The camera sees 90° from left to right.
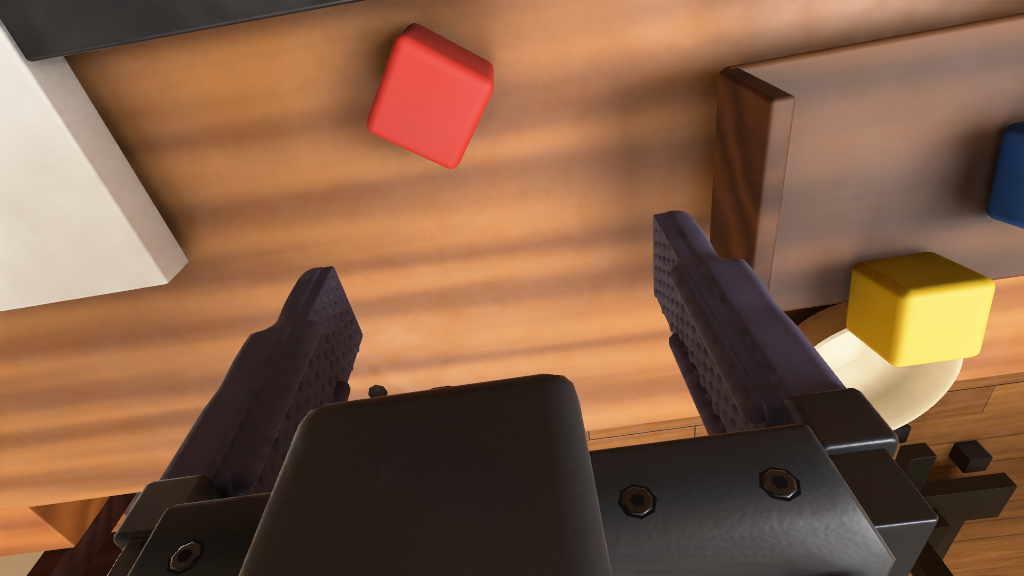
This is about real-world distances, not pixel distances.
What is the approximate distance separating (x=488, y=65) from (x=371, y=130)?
7.0 cm

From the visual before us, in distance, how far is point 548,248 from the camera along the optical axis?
13.69 inches

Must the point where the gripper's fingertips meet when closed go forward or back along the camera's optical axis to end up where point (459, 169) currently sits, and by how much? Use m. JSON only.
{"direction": "forward", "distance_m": 0.157}

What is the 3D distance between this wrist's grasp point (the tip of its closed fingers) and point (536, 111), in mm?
172

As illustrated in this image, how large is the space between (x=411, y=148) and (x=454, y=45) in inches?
2.36

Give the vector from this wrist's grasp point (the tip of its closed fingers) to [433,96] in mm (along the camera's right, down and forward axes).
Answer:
(-33, -88, 84)

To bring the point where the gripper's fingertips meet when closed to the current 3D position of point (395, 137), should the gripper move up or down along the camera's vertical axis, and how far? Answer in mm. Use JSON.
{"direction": "up", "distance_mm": 72}

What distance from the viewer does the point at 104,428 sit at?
0.432 meters

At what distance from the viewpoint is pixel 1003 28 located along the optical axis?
239 millimetres

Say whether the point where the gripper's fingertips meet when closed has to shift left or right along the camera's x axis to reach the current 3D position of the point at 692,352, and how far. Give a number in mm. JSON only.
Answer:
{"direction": "right", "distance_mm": 49}

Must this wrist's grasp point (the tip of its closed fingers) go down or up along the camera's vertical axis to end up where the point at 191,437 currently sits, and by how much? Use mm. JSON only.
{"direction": "down", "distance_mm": 33}

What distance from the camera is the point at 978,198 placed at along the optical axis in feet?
0.893

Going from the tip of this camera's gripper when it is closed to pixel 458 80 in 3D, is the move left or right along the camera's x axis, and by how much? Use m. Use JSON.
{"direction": "left", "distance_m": 0.021}

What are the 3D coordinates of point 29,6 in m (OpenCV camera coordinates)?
(-0.218, -0.127, 0.231)

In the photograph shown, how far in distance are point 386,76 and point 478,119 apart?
0.153 ft

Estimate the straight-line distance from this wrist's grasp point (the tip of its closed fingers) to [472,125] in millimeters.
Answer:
122

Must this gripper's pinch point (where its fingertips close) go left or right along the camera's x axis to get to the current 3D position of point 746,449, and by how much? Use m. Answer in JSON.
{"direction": "right", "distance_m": 0.036}

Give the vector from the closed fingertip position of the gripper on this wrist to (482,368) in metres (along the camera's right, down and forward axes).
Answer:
(-0.019, 0.067, 0.249)

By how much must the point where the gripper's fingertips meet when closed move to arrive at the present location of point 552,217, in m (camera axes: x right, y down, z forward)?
(0.031, -0.043, 0.177)

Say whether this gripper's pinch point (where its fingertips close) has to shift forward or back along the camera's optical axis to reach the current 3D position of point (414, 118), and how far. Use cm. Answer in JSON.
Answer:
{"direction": "forward", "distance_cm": 9.0}
